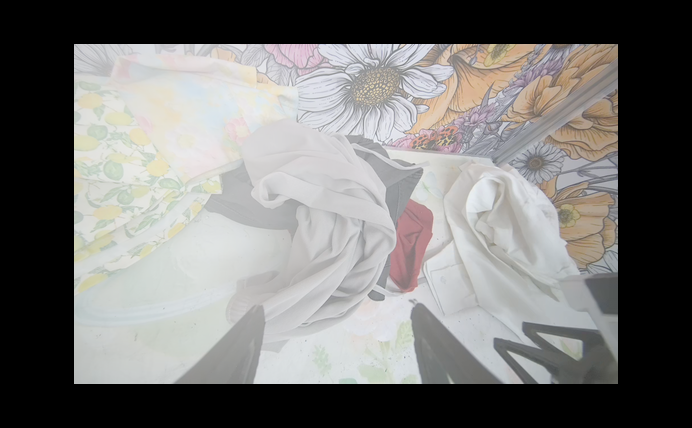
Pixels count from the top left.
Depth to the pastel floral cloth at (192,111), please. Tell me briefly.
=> 28.3 cm, roughly.
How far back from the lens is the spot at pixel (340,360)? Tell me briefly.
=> About 27.5 cm.
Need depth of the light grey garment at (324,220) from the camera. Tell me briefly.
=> Roughly 22.9 cm.
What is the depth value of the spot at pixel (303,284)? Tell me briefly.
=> I'd estimate 20.6 cm.
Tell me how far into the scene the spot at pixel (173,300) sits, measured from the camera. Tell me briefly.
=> The camera is 25.2 cm from the spot at pixel (173,300).
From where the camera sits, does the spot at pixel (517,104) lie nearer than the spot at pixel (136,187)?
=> no
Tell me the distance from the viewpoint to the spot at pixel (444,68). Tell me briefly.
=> Close to 39.6 cm.
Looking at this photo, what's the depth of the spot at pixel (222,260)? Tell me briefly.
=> That's 29.0 cm.
